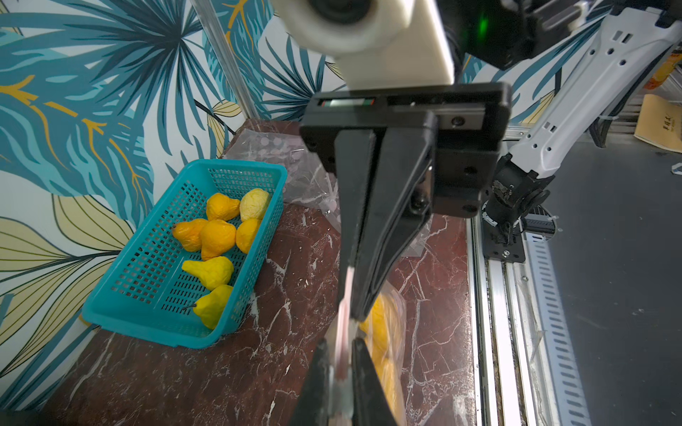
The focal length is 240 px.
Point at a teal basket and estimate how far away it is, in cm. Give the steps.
Location: (155, 295)
Edge pixels: (152, 341), (221, 159)
Size in pixels = sqrt((221 - 152)**2 + (341 - 159)**2) = 195 px
Real size ~ 36.5 cm
Distance from the camera = focal length * real size / size in pixels = 240 * 36.5 / 195 = 44.9 cm
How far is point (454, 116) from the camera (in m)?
0.110
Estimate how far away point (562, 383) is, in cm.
35.7
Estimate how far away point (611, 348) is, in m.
0.372
